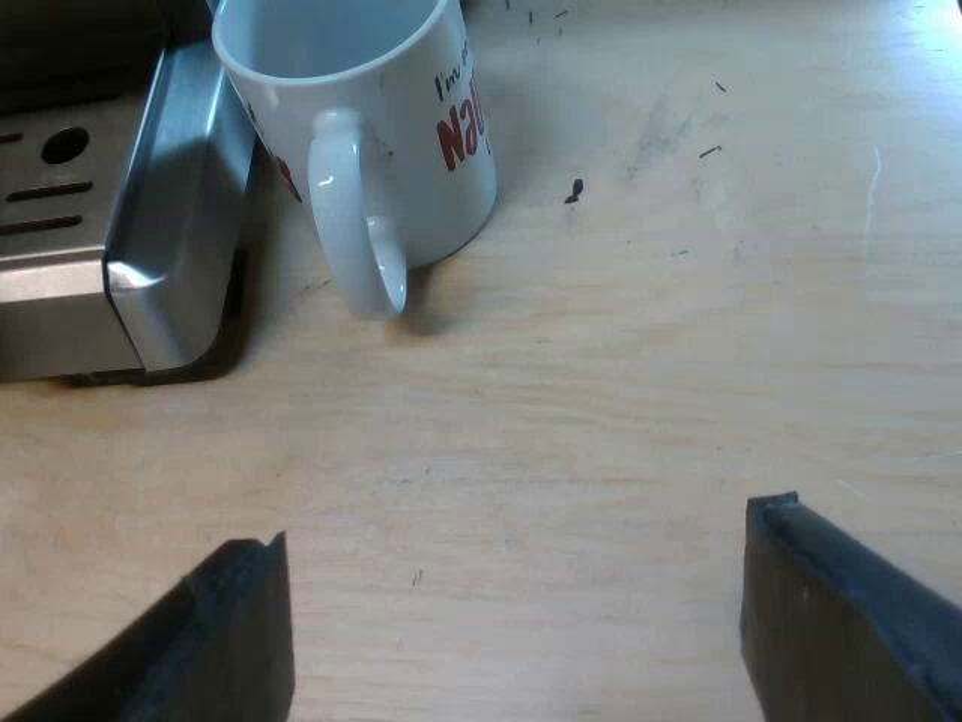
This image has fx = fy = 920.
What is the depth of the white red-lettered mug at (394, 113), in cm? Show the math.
Actual span ~ 7.6 cm
Edge pixels: (282, 170), (476, 73)
Span in pixels = sqrt((476 - 282)**2 + (170 - 73)**2) = 217 px
Distance = focal length * actual span / span in pixels = 920 * 7.6 / 217 = 32.2 cm
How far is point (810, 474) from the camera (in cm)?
28.8
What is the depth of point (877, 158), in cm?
35.2
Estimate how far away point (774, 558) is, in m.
0.104
